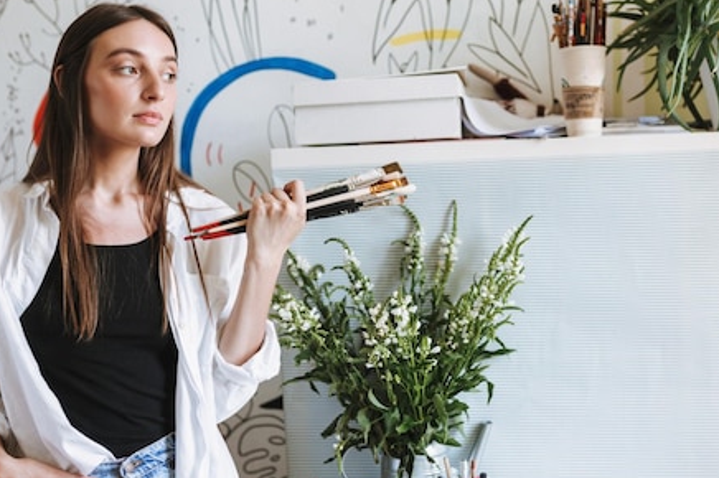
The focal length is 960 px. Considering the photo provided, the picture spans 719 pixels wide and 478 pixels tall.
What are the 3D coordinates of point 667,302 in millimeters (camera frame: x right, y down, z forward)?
(484, 100, 1479)

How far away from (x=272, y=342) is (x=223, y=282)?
0.38 feet

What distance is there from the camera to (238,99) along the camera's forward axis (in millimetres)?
1922

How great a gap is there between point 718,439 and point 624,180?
0.44 m

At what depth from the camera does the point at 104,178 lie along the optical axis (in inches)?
57.0

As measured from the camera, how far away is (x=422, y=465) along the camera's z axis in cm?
145

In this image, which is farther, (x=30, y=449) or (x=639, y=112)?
(x=639, y=112)

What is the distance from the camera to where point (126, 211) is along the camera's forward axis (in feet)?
4.74

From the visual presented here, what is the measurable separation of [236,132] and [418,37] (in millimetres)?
407

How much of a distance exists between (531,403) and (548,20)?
73 centimetres

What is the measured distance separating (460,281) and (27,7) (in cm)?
108

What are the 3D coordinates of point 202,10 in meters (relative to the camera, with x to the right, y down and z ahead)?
(-0.31, -0.45, 1.92)

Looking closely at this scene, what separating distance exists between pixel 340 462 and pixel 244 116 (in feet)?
2.56

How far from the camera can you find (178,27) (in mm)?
1934

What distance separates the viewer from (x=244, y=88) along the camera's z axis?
6.29 feet

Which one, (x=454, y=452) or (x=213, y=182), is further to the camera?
(x=213, y=182)

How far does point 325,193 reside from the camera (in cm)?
136

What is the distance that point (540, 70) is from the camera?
5.93 ft

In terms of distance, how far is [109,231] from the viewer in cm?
141

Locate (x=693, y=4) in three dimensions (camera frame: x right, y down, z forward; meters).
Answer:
(0.50, -0.35, 1.42)
